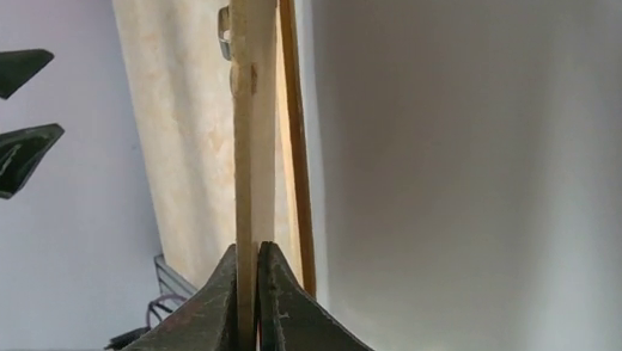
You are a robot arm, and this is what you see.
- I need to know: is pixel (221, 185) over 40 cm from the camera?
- Yes.
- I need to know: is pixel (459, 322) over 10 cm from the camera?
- Yes.
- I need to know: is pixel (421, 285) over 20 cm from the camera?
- Yes.
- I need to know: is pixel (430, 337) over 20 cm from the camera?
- Yes.
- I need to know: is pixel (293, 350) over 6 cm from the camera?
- Yes.
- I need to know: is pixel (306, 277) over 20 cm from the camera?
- Yes.
